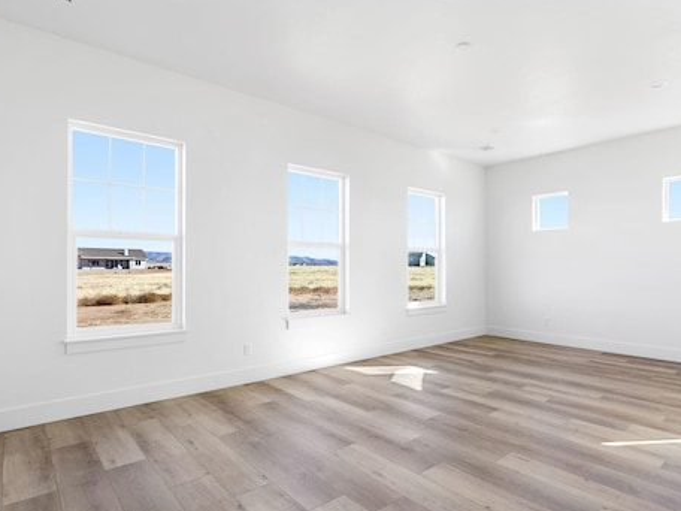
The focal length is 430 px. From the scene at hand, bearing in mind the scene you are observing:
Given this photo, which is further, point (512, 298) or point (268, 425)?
point (512, 298)

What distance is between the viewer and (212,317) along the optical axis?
4305 mm

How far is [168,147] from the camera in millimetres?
4255

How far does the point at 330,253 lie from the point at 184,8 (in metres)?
2.94

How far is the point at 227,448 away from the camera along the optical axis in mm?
2871

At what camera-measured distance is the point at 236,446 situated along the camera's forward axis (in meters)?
2.91

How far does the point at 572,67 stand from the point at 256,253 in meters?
3.49

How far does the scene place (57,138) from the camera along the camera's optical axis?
3624 mm

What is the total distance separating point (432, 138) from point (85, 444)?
16.4 feet

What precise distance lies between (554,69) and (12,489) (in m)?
4.84

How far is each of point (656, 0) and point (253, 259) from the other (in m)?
3.95

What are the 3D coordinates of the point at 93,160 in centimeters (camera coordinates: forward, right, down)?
(389, -206, -80)

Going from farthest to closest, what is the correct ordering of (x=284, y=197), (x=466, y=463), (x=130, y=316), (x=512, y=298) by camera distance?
(x=512, y=298)
(x=284, y=197)
(x=130, y=316)
(x=466, y=463)

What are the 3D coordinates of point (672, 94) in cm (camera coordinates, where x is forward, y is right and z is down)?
(403, 338, -163)

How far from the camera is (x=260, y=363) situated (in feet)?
15.0

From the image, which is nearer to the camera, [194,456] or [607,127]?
[194,456]

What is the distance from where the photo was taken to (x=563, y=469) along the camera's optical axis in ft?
7.70

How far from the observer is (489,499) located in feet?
6.84

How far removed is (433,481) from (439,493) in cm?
13

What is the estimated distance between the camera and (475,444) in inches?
109

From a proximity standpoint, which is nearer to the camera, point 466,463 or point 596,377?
point 466,463

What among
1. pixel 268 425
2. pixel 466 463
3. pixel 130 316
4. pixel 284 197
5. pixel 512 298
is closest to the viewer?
pixel 466 463

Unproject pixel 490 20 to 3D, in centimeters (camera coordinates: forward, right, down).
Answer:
(301, 109, -169)
